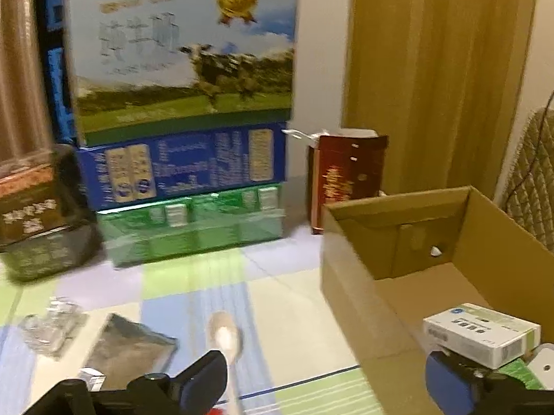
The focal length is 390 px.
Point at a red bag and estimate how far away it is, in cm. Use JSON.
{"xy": [345, 177], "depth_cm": 52.8}
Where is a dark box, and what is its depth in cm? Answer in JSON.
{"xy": [31, 203], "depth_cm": 39.9}
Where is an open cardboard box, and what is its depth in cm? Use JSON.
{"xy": [349, 265], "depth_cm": 37.3}
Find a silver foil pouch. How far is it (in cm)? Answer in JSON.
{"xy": [129, 353], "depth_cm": 34.2}
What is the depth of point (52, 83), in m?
1.012
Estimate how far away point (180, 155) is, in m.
0.451
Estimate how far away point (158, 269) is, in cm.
51.0
